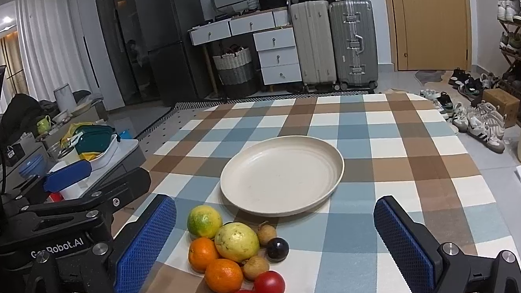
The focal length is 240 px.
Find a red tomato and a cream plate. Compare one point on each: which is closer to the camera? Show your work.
Red tomato: at (268, 283), depth ≈ 21.8 cm
Cream plate: at (284, 175), depth ≈ 42.1 cm
Compare the depths: 21.8 < 42.1
Answer: red tomato
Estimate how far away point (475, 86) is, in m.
1.544
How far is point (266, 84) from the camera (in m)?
2.382
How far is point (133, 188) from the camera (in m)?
0.124
